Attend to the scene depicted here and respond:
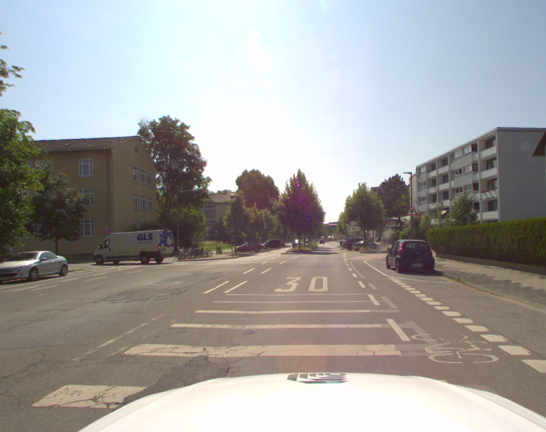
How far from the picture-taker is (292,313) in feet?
23.8

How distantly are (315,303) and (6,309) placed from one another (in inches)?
303

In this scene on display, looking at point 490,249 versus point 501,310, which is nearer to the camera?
point 501,310

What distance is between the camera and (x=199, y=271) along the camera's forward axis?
1935 centimetres

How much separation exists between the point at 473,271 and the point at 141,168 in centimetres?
4727

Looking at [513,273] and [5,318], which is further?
[513,273]

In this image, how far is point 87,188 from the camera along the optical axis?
4585cm

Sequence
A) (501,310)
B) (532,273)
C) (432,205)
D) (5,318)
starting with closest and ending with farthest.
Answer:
(501,310), (5,318), (532,273), (432,205)

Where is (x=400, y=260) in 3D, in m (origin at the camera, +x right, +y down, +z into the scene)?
(5.57, 1.90, 15.01)

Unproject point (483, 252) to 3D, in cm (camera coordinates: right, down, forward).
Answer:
(1009, 171, 1615)

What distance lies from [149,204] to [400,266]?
45.8 meters

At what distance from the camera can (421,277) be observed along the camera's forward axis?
13.2 metres

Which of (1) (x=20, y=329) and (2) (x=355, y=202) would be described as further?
(2) (x=355, y=202)

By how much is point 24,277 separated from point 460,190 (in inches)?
2027

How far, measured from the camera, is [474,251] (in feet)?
56.5

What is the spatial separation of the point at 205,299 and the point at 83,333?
3.46 meters

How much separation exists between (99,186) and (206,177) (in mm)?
17162

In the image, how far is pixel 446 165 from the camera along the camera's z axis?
2263 inches

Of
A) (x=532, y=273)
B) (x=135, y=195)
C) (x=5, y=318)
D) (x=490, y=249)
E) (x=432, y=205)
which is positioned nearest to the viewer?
(x=5, y=318)

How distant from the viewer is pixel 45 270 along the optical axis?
1865cm

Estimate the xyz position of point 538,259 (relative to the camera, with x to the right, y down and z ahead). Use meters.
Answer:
(9.43, 1.52, 11.73)

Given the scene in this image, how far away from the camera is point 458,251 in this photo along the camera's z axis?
19491 millimetres

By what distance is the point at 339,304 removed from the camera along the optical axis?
8.15 metres
